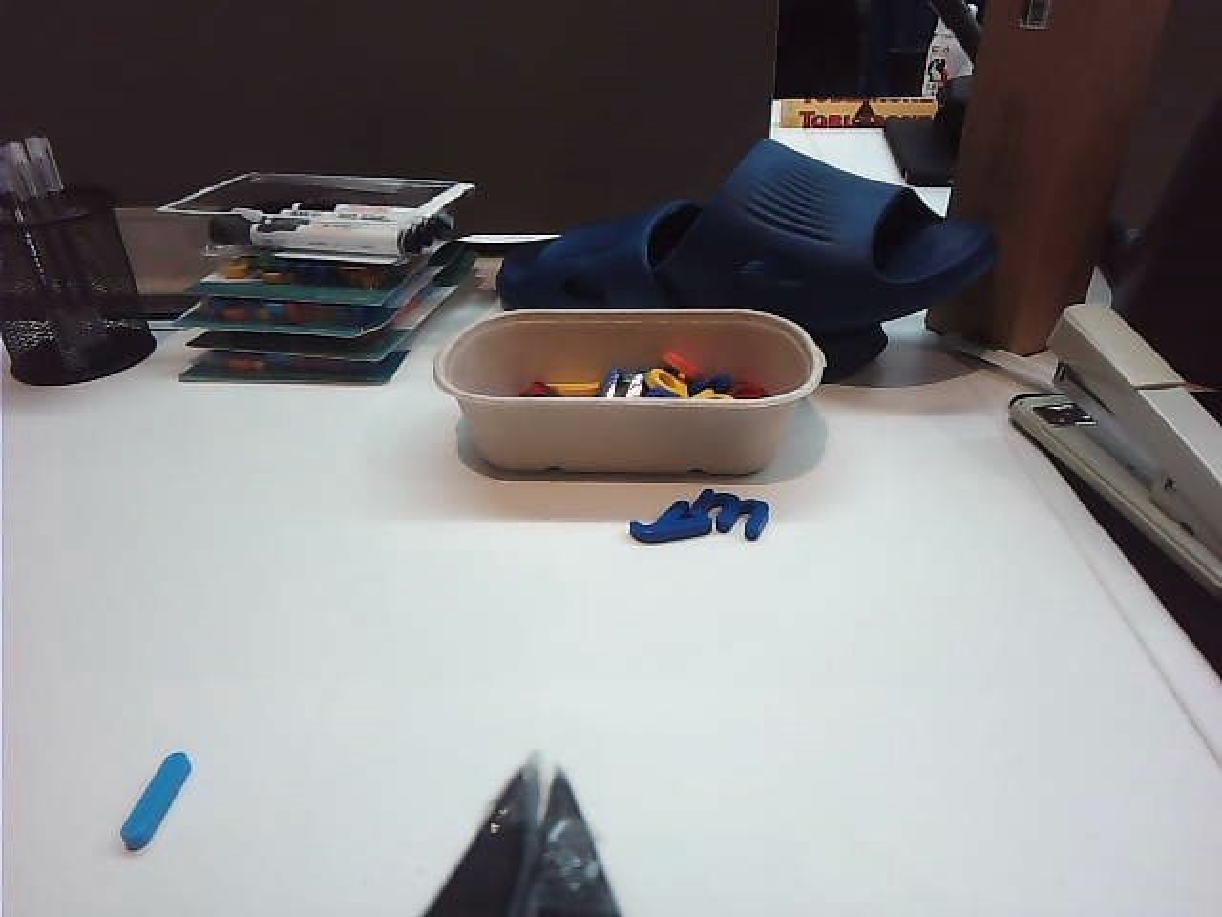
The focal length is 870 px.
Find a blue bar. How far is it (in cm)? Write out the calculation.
Position in the image: (159, 799)
Edge pixels: (127, 850), (184, 751)
Apparent size = √((184 − 127)² + (850 − 751)²) = 114 px
Real size ≈ 3.3 cm
Distance = focal length × real size / apparent size = 870 × 3.3 / 114 = 25.2 cm
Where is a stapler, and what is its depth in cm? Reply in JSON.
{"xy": [1137, 430], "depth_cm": 38.5}
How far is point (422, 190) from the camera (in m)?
0.593
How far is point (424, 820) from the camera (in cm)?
26.2
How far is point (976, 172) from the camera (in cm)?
51.0
